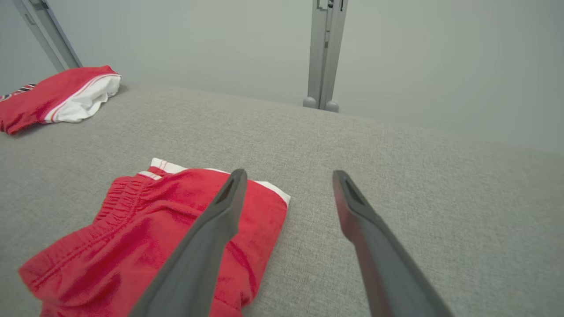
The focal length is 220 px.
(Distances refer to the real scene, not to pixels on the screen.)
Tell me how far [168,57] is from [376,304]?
2.881 feet

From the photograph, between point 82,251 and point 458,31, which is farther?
point 458,31

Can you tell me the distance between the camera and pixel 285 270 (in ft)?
0.571

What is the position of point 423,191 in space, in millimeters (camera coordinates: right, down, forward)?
(153, 37, 230)

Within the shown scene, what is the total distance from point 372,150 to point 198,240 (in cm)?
26.0

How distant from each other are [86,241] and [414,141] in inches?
14.42

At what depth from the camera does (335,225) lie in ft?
0.657

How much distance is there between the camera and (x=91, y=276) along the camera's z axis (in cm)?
13.0

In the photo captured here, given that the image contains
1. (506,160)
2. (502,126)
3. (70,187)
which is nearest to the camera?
(70,187)

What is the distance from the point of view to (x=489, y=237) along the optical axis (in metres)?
0.192

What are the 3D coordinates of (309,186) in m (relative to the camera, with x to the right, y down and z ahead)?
(0.030, 0.032, 0.234)

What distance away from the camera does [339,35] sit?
1.750ft

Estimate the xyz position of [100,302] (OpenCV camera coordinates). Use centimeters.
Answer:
(-11.5, 9.2, 13.1)

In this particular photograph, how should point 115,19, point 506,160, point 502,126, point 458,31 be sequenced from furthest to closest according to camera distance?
point 115,19 → point 502,126 → point 458,31 → point 506,160

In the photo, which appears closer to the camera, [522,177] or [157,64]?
[522,177]

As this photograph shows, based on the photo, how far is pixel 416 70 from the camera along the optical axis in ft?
1.723

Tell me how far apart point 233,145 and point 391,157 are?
0.664 ft

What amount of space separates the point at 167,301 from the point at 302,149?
0.239m

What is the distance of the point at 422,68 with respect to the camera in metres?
0.517

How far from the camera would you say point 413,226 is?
0.200 metres

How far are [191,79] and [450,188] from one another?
79.8cm

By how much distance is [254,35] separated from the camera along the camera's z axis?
59.7 cm
